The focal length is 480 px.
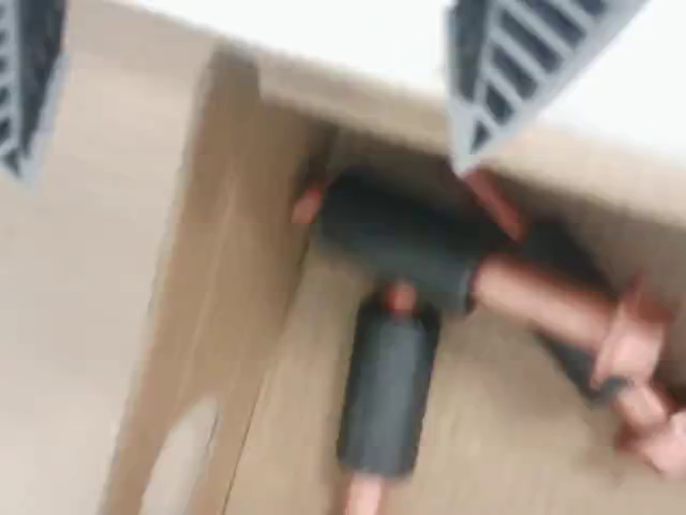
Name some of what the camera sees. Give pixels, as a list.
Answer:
- cardboard box (205, 321)

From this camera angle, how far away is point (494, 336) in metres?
0.196

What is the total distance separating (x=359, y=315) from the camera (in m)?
0.185

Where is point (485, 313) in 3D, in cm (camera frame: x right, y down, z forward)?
(5.3, 2.3, 19.7)

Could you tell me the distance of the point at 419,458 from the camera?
0.186 metres

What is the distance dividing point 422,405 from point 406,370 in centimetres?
1.6

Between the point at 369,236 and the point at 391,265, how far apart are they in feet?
0.043

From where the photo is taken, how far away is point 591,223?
183 mm

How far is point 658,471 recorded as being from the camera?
0.164 metres

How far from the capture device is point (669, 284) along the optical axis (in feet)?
0.579

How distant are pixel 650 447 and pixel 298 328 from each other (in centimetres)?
13.3

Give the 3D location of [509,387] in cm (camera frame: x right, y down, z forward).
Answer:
(6.1, 5.1, 19.2)

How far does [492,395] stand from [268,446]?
91mm

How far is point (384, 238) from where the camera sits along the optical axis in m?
0.172

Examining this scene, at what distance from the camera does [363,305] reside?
187mm
